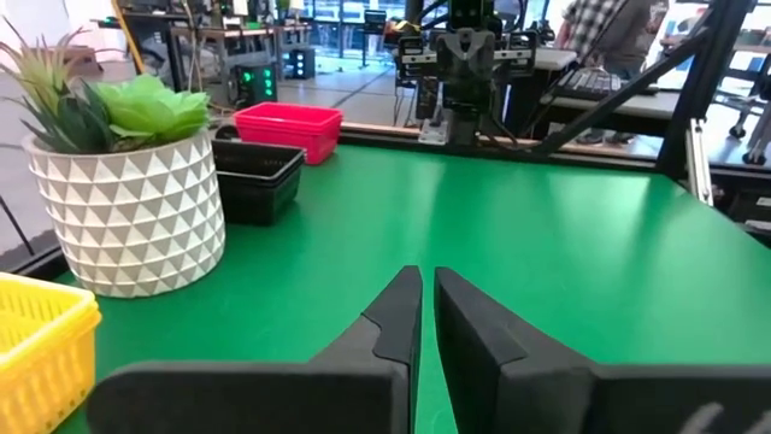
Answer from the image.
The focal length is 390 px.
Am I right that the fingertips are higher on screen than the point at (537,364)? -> Yes.
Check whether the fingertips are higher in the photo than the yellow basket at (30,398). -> Yes.
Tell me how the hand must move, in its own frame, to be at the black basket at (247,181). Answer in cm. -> Left 16.0 centimetres, down 4.6 centimetres, forward 30.2 centimetres.
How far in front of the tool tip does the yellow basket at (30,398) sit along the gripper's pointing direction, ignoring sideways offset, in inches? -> About 2.3 inches.
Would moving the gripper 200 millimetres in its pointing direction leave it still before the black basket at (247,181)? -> Yes.
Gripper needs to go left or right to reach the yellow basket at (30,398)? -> Left.
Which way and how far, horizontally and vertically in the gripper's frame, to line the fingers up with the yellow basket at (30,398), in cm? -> Left 19.5 centimetres, down 9.9 centimetres.
